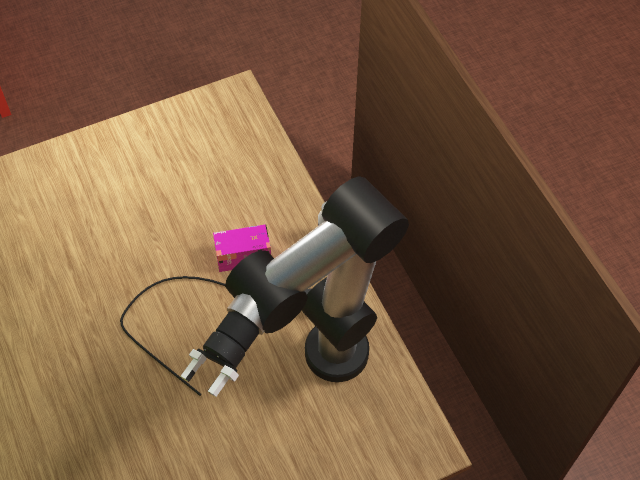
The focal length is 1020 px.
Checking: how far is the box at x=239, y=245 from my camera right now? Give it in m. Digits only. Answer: 2.27
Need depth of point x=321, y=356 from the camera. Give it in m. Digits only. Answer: 2.17
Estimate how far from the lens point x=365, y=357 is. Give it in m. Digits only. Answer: 2.17
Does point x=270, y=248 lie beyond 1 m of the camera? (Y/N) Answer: Y.
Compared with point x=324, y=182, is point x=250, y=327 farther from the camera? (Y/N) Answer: N.
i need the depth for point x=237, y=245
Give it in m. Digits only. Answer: 2.27
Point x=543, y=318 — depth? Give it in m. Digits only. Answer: 2.29
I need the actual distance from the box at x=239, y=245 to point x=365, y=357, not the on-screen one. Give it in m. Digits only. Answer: 0.38
